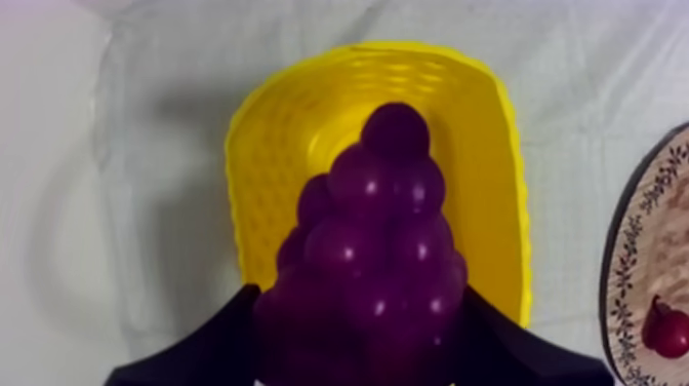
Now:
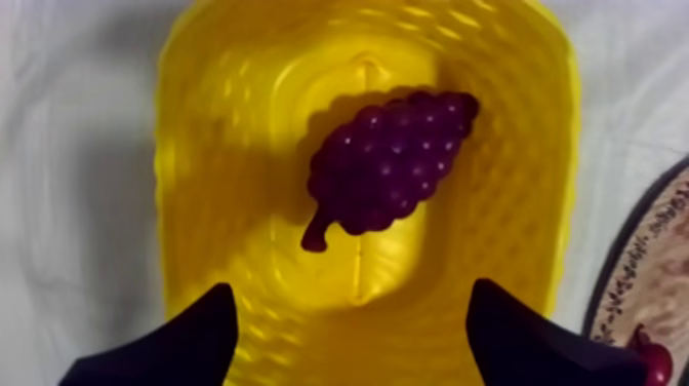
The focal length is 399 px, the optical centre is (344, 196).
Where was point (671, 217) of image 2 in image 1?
[659, 193]
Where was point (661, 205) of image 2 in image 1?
[647, 185]
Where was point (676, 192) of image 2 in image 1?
[658, 170]
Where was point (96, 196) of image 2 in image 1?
[181, 253]
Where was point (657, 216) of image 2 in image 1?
[645, 195]
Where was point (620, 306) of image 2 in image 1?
[629, 281]
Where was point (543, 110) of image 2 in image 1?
[496, 130]
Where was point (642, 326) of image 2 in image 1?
[658, 297]
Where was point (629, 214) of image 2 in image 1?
[618, 199]
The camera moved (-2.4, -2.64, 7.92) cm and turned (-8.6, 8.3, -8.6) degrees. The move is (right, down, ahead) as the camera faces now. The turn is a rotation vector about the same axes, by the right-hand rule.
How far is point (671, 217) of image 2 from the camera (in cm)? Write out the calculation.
Same point in image 1: (659, 193)
Lens distortion: too large to triangulate
Depth by eye ≈ 26.3 cm
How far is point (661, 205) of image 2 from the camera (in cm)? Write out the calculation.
Same point in image 1: (647, 185)
Lens distortion: too large to triangulate
Depth by eye ≈ 25.9 cm
